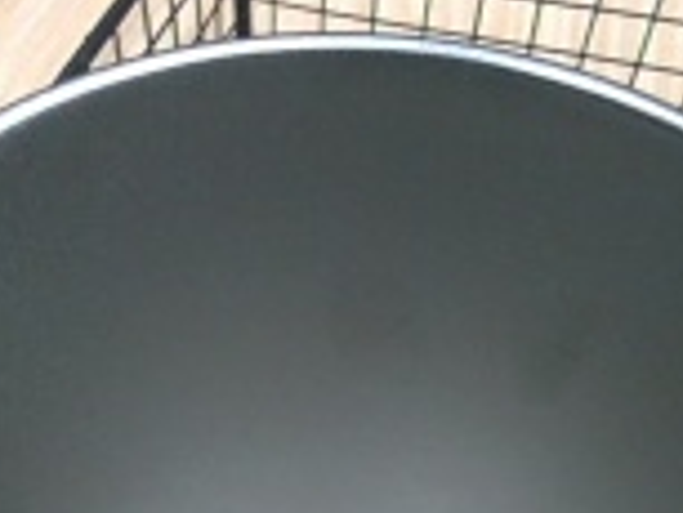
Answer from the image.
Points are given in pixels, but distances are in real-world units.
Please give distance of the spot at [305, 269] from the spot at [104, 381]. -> Somewhere around 24 mm.
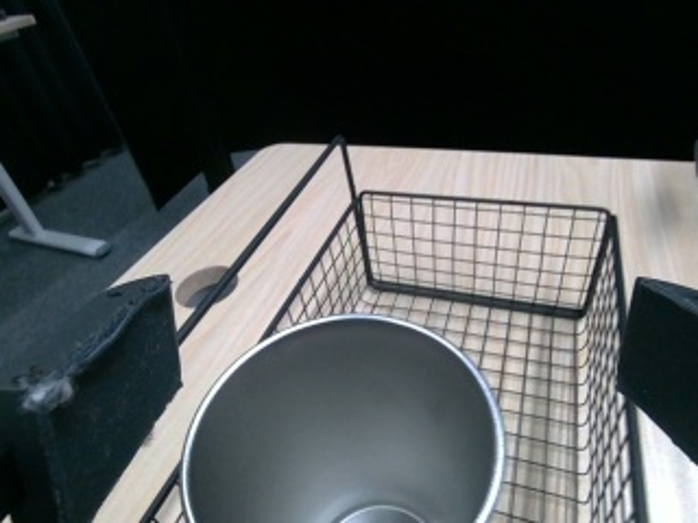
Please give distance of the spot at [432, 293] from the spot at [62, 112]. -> Somewhere around 2445 mm.
